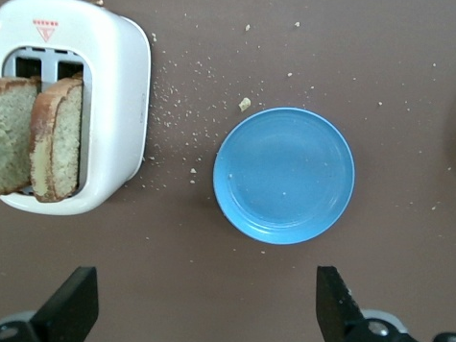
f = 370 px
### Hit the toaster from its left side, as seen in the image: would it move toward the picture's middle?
Yes.

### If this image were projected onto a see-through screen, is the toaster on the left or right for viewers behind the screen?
Right.

